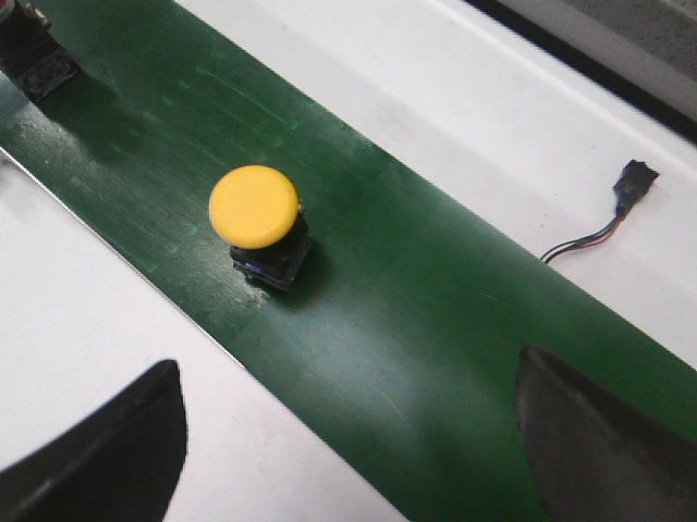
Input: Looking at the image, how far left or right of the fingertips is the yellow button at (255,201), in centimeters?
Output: Left 4.2 centimeters
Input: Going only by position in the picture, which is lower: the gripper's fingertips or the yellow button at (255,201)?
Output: The gripper's fingertips
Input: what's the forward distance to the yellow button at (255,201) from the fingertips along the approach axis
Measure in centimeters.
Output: 12.1 centimeters
